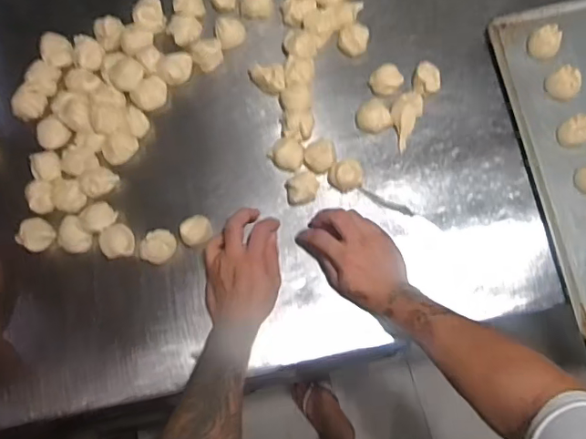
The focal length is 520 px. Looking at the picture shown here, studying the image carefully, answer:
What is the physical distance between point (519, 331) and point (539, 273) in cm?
8.2

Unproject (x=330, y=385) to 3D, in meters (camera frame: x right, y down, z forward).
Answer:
(0.106, 0.467, 1.423)

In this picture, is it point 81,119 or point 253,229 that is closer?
point 253,229

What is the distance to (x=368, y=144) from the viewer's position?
0.727m

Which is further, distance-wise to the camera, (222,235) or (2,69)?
(2,69)

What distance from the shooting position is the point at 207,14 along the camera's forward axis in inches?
30.42

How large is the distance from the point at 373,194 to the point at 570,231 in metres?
0.264

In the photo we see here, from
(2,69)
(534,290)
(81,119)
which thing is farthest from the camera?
(2,69)

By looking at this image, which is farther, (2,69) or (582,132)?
(2,69)

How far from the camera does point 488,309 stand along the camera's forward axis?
26.48 inches

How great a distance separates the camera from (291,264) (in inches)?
27.49

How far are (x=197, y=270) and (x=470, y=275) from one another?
37.0 cm

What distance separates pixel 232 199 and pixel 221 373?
268mm

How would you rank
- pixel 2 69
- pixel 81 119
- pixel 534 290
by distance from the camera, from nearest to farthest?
pixel 534 290 < pixel 81 119 < pixel 2 69

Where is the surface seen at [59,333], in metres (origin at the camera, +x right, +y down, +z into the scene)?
(-0.314, 0.156, 0.711)

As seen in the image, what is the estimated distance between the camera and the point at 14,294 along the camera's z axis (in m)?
0.728

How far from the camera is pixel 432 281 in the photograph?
689mm

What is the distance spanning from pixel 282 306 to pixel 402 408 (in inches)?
35.18

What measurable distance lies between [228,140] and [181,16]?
0.614 ft

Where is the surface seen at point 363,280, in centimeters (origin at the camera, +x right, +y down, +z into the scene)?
(8.8, 7.7, 63.9)

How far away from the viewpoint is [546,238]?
668 millimetres

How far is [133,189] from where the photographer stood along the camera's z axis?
73.9 cm

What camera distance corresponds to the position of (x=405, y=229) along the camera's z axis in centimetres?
70.2
